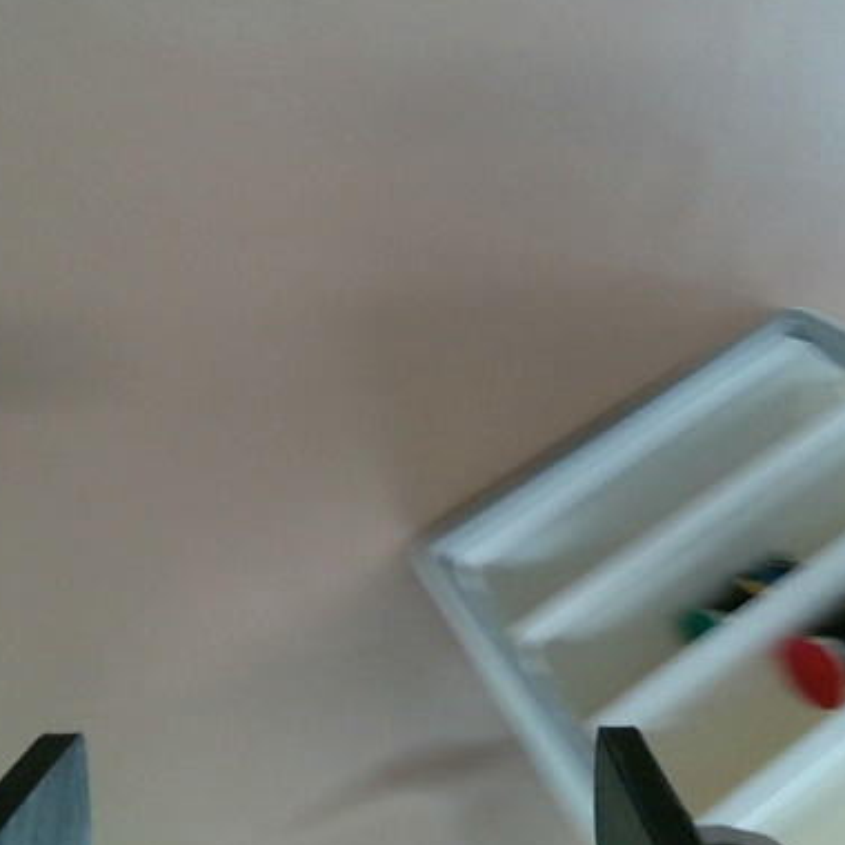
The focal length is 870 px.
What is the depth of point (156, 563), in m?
0.442
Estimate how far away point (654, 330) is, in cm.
50.2
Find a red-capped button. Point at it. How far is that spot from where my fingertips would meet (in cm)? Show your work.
Where the fingertips would meet: at (346, 749), depth: about 16.4 cm
Red-capped button: at (823, 665), depth: about 41.3 cm
Forward = object depth - fingertip depth = 41.3 - 16.4 = 24.9 cm
Right of the fingertips: about 21.4 cm
Down from the fingertips: about 5.5 cm
Total distance = sqrt(forward^2 + right^2 + down^2) = sqrt(24.9^2 + 21.4^2 + 5.5^2) = 33.3 cm
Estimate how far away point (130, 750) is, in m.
0.508
